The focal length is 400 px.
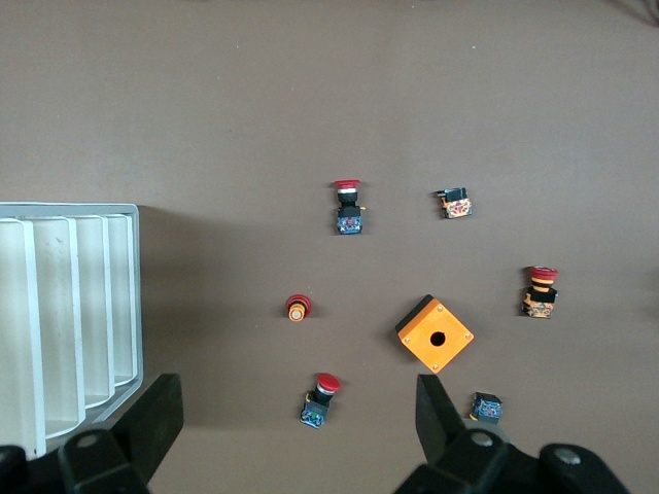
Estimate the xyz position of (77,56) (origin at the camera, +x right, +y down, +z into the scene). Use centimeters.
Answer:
(-37.0, -28.4, 57.4)

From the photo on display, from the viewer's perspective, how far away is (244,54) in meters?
0.575

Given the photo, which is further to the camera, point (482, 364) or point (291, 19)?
point (482, 364)

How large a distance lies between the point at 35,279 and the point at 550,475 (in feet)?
1.539

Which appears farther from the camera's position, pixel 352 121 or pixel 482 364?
pixel 482 364

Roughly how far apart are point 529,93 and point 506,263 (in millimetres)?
256

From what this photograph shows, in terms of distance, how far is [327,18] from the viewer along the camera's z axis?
1.870 feet

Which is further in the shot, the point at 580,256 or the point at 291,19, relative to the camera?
the point at 580,256

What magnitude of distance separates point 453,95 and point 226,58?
0.336 meters

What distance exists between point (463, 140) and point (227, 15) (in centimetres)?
38.8

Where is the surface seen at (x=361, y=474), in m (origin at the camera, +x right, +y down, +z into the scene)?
(0.048, 0.368, 0.652)

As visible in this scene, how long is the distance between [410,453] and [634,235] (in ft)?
1.614

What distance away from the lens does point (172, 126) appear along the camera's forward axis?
586 millimetres

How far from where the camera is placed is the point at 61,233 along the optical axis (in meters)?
0.454

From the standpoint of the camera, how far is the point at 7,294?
0.397 meters

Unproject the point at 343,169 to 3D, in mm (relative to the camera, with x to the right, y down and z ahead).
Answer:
(16, -122, 595)

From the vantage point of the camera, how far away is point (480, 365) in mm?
631

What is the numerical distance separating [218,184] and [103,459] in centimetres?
53.2

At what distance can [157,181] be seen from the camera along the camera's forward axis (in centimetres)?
59.6

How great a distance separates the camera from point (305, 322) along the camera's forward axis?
62.2 centimetres

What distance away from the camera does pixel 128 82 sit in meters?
0.579
